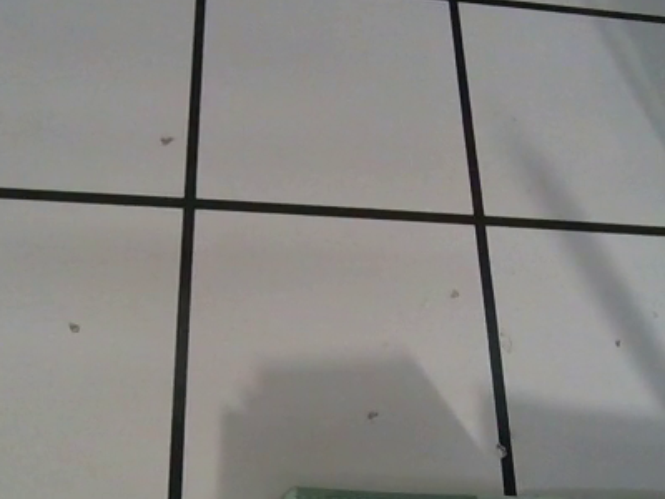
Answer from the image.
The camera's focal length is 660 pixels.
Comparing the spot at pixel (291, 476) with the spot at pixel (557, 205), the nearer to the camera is the spot at pixel (291, 476).
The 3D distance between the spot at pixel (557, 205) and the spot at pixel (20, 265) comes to 18.4 cm.
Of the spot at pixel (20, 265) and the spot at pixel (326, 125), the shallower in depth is the spot at pixel (20, 265).
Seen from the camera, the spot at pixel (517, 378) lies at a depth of 21.2 cm.
